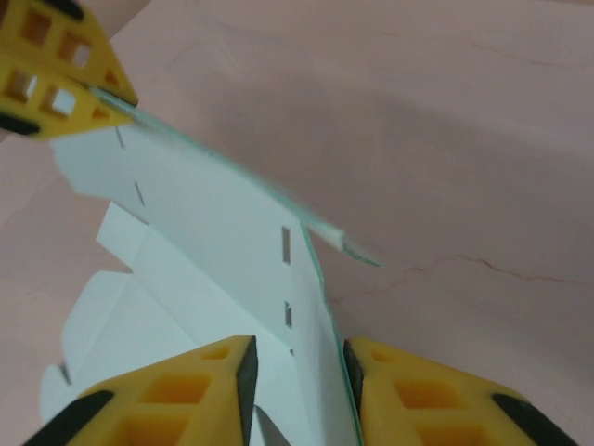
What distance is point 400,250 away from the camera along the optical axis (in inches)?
9.71

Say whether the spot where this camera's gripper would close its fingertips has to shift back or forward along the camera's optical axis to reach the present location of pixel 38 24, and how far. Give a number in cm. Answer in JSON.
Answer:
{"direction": "forward", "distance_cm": 2.7}

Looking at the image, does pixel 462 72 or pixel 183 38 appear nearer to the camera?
pixel 462 72

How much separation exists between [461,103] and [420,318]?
0.173 meters

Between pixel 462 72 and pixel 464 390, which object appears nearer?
pixel 464 390

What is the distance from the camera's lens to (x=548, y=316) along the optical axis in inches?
7.79

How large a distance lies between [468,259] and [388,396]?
188 millimetres

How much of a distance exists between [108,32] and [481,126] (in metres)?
0.659

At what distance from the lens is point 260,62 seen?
410 mm

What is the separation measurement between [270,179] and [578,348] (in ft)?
0.781

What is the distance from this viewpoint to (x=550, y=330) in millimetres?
195

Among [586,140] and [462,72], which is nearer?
[586,140]

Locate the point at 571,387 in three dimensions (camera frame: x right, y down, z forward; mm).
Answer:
(138, 82, 181)

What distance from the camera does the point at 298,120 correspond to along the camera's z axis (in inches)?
13.51

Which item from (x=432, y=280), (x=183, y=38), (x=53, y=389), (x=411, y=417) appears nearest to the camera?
(x=411, y=417)

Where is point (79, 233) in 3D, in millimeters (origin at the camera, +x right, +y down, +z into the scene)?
(-229, 11, 385)

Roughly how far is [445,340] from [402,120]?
6.91 inches

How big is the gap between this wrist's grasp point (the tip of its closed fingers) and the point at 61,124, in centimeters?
12.0

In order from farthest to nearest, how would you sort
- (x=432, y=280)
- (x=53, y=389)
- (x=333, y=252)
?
(x=53, y=389)
(x=333, y=252)
(x=432, y=280)

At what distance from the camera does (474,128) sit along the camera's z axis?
0.885 feet

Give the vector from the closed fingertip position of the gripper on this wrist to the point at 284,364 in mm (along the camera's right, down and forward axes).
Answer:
(-8, 52, 125)

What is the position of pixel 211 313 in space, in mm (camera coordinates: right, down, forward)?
(-60, 64, 260)

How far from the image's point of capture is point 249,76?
405mm

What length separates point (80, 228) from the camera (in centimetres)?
38.8

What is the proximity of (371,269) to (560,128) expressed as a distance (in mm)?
160

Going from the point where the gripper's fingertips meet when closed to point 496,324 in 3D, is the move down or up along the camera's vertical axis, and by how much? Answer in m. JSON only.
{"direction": "down", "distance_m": 0.024}

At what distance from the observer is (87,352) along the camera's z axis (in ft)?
0.992
